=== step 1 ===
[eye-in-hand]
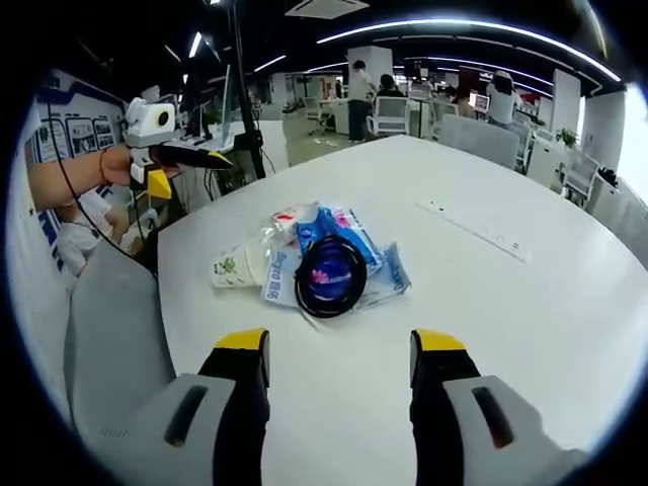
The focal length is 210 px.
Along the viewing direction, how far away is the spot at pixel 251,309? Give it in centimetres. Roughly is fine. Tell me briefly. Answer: Depth: 29 cm.
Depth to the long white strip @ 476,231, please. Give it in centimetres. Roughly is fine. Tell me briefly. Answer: Maybe 37 cm.
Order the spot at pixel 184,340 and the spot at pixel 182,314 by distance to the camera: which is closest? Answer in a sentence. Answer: The spot at pixel 184,340 is closer.
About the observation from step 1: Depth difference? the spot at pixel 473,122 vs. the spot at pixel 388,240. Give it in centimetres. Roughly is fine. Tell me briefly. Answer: Looks like 40 cm.
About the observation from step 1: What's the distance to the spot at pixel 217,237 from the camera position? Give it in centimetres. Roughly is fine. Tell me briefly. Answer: Maybe 43 cm.
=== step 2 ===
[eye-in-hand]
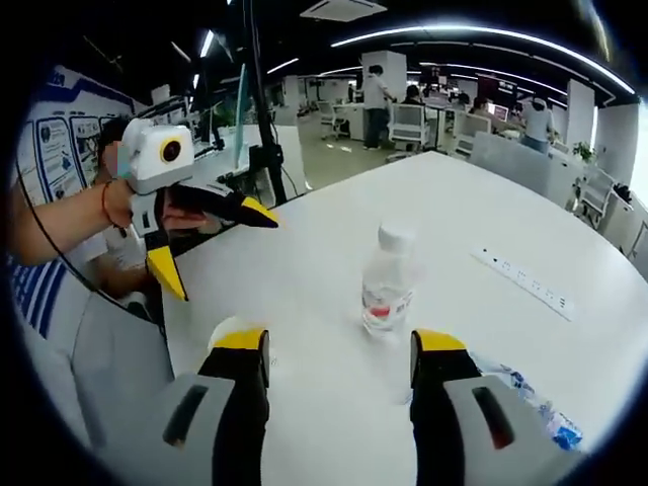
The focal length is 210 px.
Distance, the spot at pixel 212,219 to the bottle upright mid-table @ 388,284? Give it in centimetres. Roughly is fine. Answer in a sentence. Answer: I'd say 21 cm.
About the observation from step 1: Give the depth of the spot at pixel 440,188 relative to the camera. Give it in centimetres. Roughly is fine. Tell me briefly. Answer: 52 cm from the camera.
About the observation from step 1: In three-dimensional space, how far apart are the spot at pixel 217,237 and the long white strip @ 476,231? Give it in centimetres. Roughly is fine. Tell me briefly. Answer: 56 cm or so.
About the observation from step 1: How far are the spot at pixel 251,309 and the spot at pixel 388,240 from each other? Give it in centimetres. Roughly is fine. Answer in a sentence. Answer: They're about 26 cm apart.
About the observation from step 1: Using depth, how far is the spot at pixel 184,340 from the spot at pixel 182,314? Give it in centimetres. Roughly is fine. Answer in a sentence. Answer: That's roughly 5 cm.
